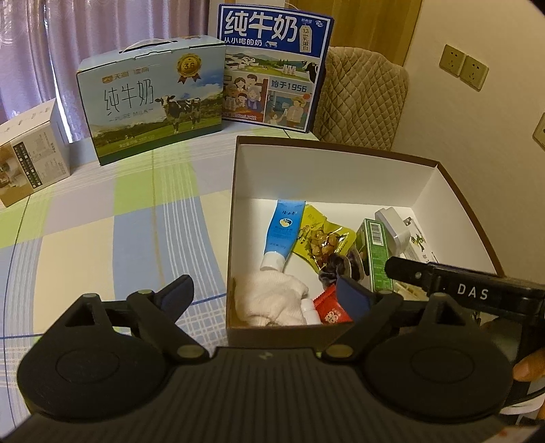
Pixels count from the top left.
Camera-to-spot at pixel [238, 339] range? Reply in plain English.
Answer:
About 18.4cm.
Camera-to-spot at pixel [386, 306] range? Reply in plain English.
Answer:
About 8.5cm.
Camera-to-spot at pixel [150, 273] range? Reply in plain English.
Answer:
About 30.3cm.
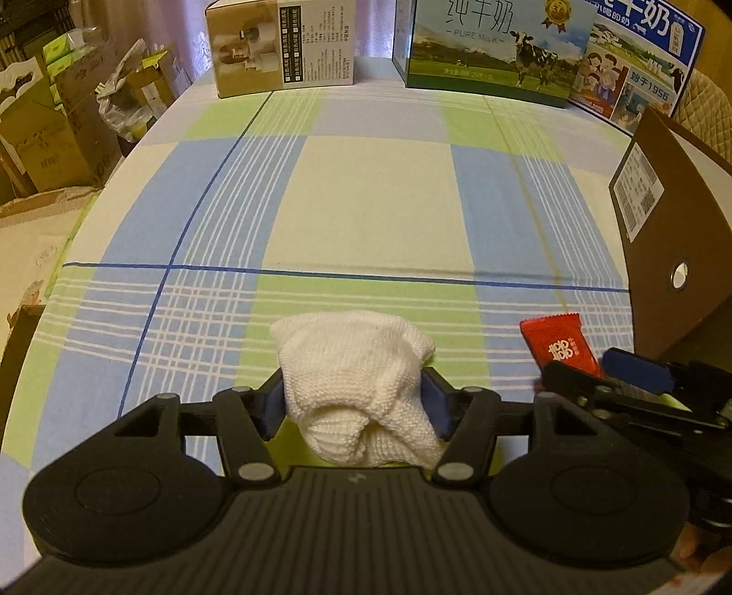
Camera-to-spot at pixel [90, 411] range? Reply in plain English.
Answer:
About 15.7cm.
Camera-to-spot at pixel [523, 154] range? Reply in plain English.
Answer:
About 32.0cm.
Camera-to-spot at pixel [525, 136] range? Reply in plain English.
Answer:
About 34.5cm.
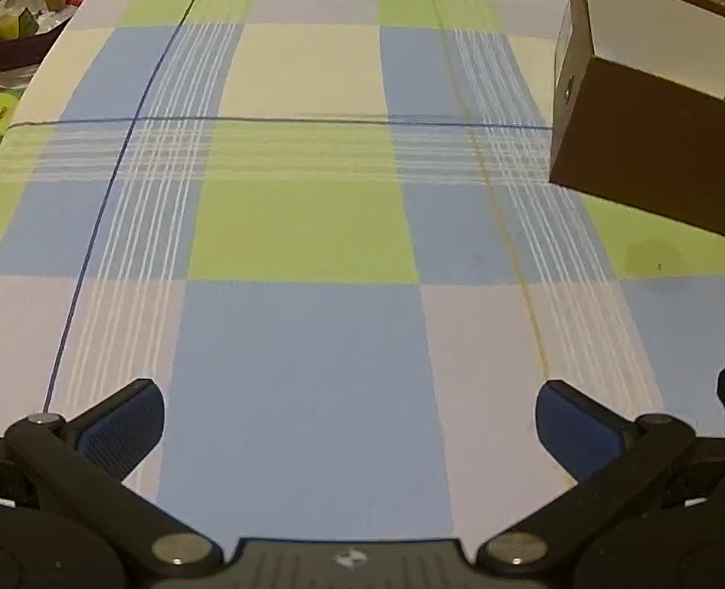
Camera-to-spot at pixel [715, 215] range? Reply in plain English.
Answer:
About 40.2cm.
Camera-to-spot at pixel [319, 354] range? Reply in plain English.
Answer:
About 32.6cm.
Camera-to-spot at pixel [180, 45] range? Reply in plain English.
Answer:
About 51.8cm.
